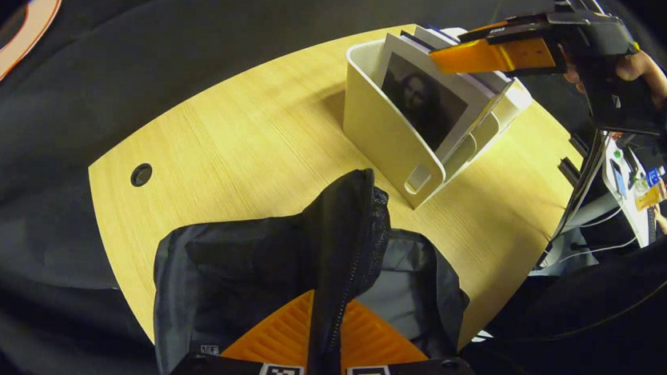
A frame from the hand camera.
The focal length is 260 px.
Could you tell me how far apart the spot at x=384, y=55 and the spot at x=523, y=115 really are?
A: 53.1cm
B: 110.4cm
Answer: A: 53.1cm
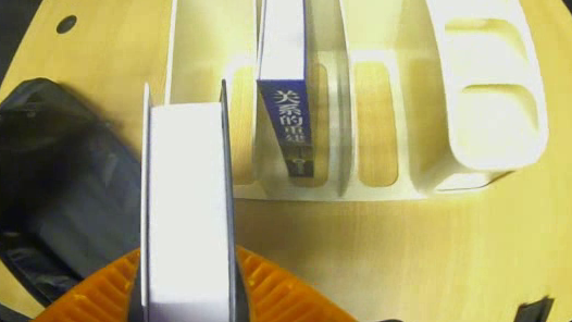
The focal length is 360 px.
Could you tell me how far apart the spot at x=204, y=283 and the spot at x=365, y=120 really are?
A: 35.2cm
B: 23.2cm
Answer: A: 35.2cm
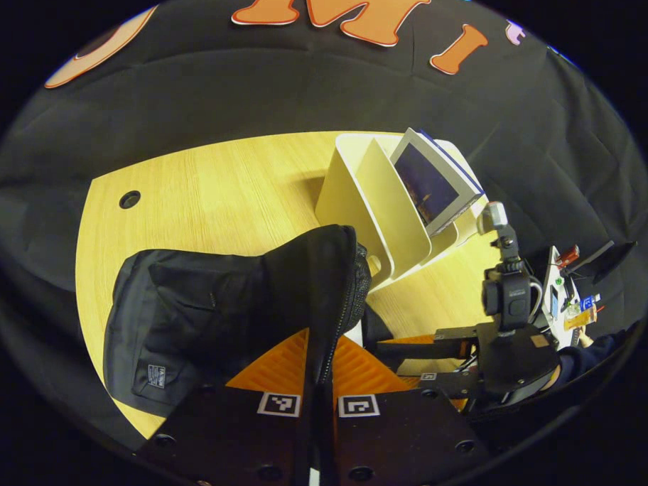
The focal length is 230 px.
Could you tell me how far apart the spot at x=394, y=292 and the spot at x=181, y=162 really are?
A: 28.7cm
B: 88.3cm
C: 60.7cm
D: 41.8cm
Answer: C: 60.7cm
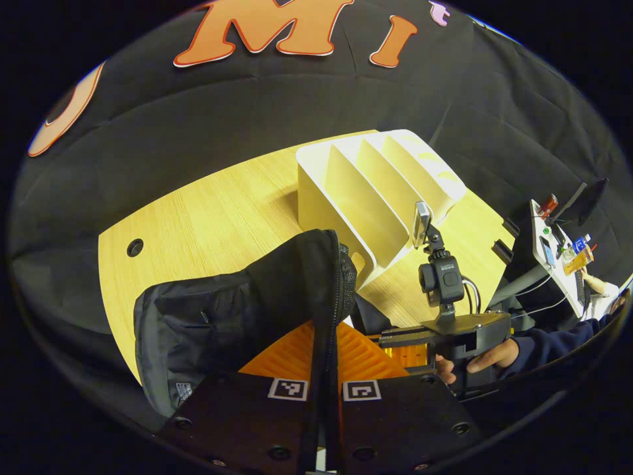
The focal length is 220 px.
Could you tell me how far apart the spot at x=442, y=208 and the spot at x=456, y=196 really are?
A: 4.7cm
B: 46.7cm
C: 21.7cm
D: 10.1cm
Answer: A: 4.7cm
